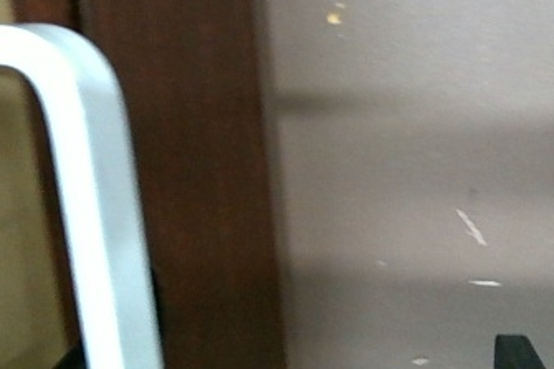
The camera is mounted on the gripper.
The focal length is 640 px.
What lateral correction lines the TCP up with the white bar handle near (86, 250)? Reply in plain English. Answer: For the fingers to line up with the white bar handle near (86, 250), the hand should shift 4 cm left.
